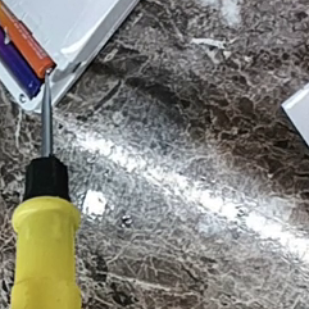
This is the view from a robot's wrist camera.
| depth reading for pixel (81, 67) | 17.0 centimetres |
| the batteries at (19, 45) vs the screwdriver at (43, 299) closest | the screwdriver |
| estimated depth of pixel (98, 53) | 16.7 centimetres |
| depth to pixel (185, 62) | 16.0 centimetres |
| point-to-point distance the screwdriver at (43, 299)–the batteries at (19, 45) | 11.4 centimetres |
| 3D dist pixel (81, 67) to pixel (7, 1) | 4.3 centimetres |
| pixel (7, 1) distance from lens | 16.7 centimetres |
| 3D dist pixel (271, 269) to pixel (130, 170) | 6.9 centimetres |
